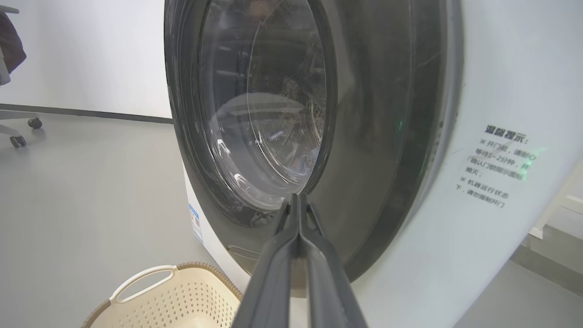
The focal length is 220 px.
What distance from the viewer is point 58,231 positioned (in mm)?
580

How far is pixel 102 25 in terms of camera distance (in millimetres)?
1232

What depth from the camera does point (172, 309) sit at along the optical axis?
42.6 centimetres

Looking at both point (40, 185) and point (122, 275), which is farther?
point (40, 185)

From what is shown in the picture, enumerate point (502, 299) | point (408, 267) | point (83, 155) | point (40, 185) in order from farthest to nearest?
1. point (83, 155)
2. point (40, 185)
3. point (502, 299)
4. point (408, 267)

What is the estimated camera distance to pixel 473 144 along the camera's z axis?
12.0 cm

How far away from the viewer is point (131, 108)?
1.431 metres

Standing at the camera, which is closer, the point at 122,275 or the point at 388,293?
the point at 388,293

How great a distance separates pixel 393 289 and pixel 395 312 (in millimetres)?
23

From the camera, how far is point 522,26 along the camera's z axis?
95mm

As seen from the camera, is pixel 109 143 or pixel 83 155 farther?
pixel 109 143

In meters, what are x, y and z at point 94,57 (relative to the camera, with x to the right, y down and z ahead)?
(-1.200, -0.650, 1.307)

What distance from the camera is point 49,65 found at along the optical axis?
1.253 m

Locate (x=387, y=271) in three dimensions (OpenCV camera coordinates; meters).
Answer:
(0.079, 0.088, 0.178)

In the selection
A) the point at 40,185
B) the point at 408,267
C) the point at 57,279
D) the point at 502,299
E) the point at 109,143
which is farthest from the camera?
the point at 109,143

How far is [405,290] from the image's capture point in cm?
17.1

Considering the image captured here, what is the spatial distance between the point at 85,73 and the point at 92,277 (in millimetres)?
1438

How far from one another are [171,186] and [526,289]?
1.187m

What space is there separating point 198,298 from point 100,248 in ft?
1.140

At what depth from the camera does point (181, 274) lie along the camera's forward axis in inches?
16.17

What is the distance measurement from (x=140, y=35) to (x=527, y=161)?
169.4cm

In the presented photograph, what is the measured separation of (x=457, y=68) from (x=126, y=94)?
176.3cm

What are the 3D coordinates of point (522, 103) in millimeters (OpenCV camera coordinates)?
(113, -29, 102)
